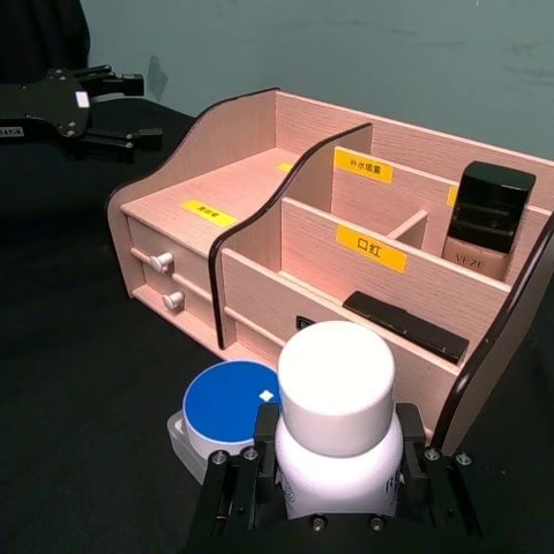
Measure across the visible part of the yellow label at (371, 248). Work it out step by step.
Physical size ≈ 4.9 cm
Edge pixels: (337, 231), (405, 265)
Apparent size = √((405 - 337)² + (265 - 231)²) = 76 px
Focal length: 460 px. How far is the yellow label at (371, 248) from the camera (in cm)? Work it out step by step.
Distance from the camera = focal length · physical size / apparent size = 460 · 4.9 / 76 = 29.7 cm
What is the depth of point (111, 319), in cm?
35.7
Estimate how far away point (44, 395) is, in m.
0.29
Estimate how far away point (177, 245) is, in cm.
31.1
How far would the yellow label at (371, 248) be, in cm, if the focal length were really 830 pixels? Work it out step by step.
Distance from the camera = focal length · physical size / apparent size = 830 · 4.9 / 76 = 53.5 cm
